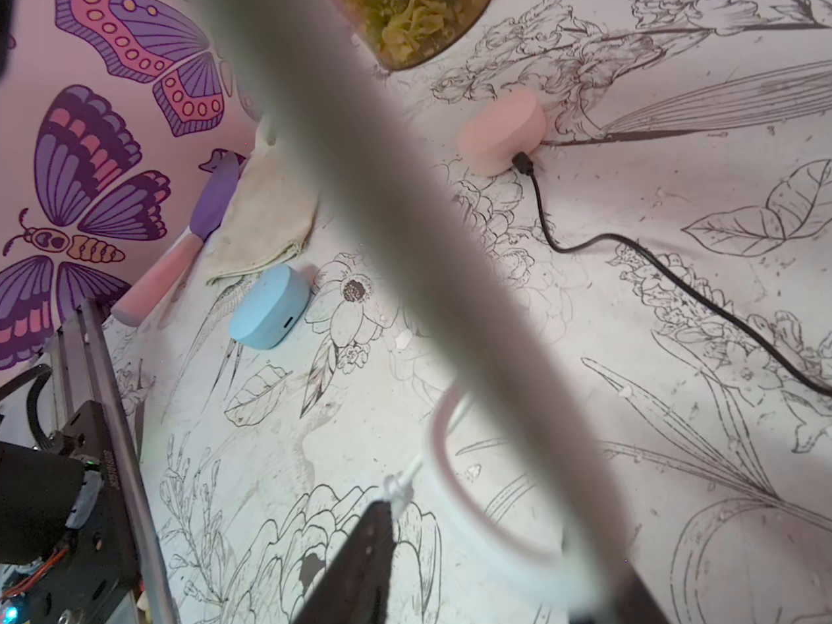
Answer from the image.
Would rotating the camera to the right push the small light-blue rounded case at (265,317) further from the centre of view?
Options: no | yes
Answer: yes
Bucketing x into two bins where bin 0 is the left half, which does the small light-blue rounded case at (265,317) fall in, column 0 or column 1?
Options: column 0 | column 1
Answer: column 0
